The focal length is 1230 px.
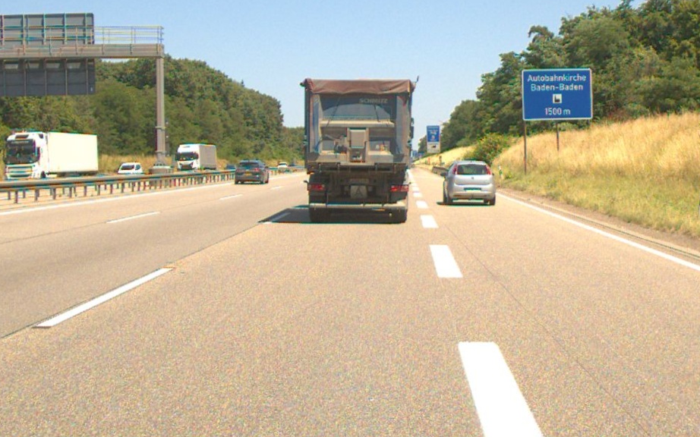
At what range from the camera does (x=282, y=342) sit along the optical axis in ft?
34.1

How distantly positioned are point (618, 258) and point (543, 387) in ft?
37.4

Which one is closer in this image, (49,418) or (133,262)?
(49,418)

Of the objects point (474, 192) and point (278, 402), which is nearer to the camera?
point (278, 402)

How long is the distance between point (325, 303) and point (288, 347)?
3.07 meters

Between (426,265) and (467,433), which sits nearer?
(467,433)

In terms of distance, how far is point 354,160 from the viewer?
28.0 meters

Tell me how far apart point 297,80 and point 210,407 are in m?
20.7

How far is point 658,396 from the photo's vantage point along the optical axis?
26.4 feet

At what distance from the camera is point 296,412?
7.51 metres

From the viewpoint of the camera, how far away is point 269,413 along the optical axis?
7.50m

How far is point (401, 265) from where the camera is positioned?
716 inches

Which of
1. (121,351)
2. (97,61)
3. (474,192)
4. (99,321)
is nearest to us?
(121,351)

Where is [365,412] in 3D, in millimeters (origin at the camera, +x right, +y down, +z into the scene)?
(99, 1133, 7599)

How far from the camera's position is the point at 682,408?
7706mm

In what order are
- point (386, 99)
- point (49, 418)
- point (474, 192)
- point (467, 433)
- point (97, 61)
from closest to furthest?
1. point (467, 433)
2. point (49, 418)
3. point (386, 99)
4. point (474, 192)
5. point (97, 61)

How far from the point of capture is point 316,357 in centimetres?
969

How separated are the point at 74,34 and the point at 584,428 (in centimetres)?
6649

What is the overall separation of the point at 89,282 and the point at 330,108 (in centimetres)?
1332

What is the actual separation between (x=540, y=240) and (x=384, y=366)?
1530 centimetres

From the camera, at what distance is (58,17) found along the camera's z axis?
71553 mm

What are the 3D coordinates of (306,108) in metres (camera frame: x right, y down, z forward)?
(-0.99, -2.38, 27.71)

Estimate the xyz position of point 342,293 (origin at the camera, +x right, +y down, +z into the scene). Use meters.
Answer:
(-0.08, 0.83, 14.22)
